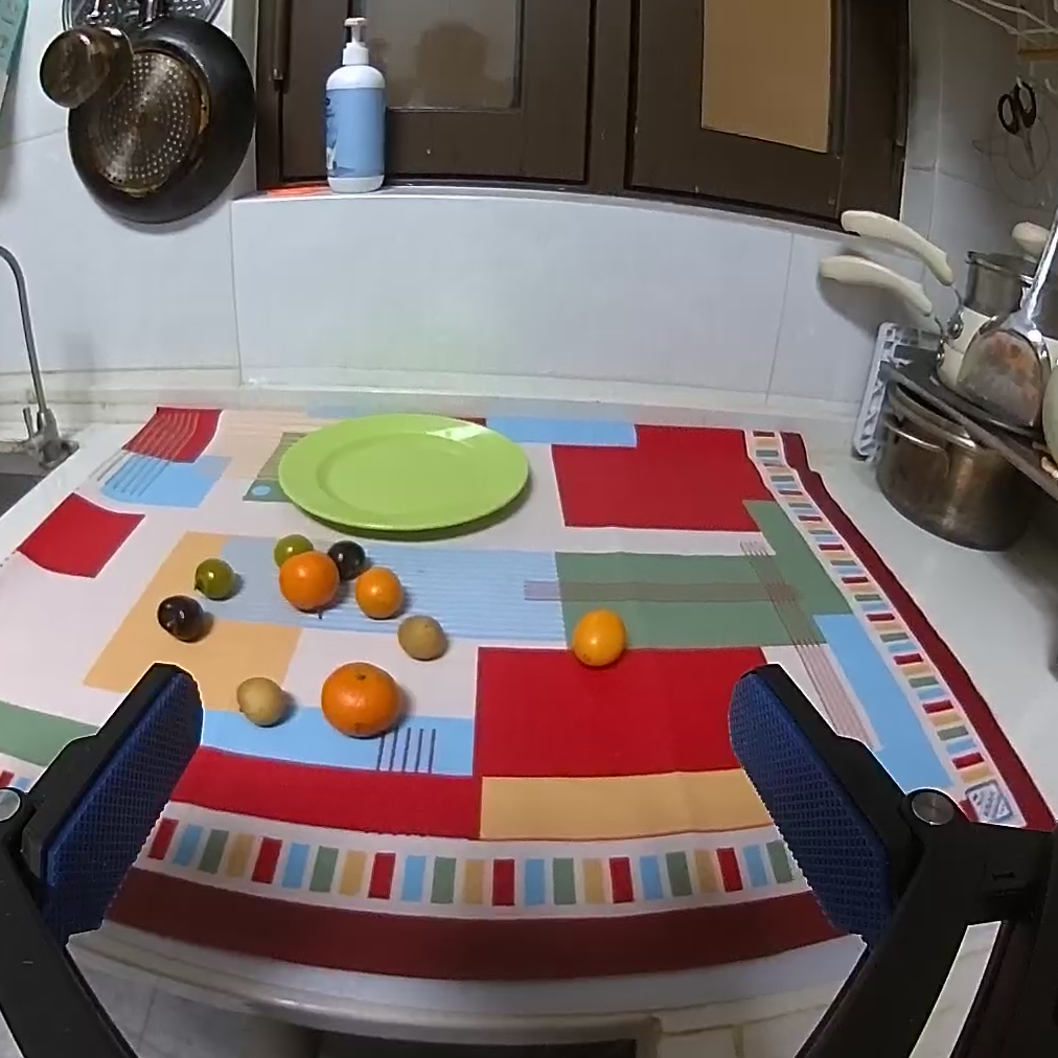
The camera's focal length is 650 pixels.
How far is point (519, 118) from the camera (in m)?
0.603
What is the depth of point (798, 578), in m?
0.452
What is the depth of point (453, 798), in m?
0.285
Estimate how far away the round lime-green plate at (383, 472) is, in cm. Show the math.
True span ≈ 21.7 cm
Edges: (278, 473), (527, 473)
Apparent span = 527 - 278 = 249 px
Distance from the camera = focal length * true span / apparent span = 650 * 21.7 / 249 = 56.6 cm
